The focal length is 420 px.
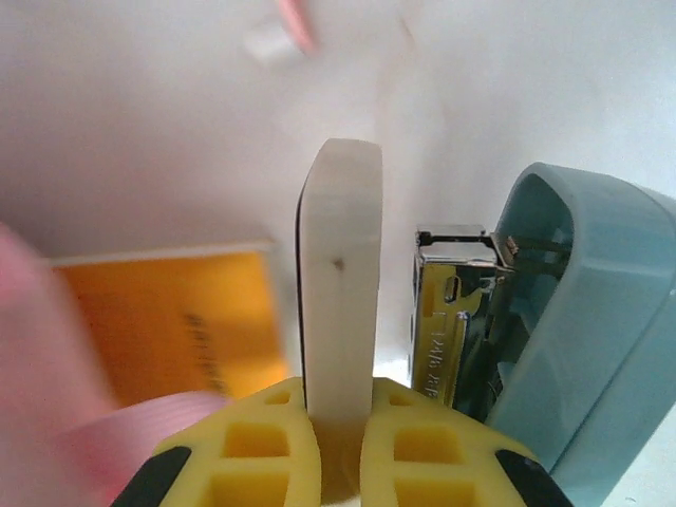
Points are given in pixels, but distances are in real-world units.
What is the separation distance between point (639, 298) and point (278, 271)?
6.57 inches

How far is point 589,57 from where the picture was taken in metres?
0.148

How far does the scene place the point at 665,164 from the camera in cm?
15.0

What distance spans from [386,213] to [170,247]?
122 millimetres

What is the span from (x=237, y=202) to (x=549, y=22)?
0.498 feet

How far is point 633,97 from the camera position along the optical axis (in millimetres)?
147

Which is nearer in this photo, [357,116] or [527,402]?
[527,402]

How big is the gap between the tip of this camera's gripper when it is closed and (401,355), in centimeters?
11.3

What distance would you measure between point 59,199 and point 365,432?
0.821ft

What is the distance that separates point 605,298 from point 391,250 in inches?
5.07

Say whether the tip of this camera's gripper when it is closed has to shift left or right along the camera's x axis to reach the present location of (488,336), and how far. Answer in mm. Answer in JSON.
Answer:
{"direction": "right", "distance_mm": 30}

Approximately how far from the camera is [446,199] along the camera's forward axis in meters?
0.177

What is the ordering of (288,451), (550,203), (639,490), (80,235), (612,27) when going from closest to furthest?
(288,451) → (550,203) → (612,27) → (639,490) → (80,235)

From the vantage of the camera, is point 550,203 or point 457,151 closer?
point 550,203

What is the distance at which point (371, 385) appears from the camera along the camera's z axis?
7.2 cm

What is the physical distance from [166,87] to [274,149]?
2.54 inches

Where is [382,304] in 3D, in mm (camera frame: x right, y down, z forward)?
(22, 24, 198)

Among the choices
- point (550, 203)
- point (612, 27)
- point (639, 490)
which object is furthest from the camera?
point (639, 490)

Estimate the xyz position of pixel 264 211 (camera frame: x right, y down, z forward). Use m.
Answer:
(-0.035, -0.021, 0.205)

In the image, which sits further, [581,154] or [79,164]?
[79,164]

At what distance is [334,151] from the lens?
7.4 centimetres

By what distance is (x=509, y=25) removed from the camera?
0.153 metres

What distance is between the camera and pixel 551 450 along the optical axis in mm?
76

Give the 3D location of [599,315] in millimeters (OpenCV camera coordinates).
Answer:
(41, 10, 64)

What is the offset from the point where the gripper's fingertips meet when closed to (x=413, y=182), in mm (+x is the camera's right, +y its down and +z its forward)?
(32, -64, 85)

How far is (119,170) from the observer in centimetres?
22.5

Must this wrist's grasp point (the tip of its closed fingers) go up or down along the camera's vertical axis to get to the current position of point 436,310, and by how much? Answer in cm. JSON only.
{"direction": "up", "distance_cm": 2.2}
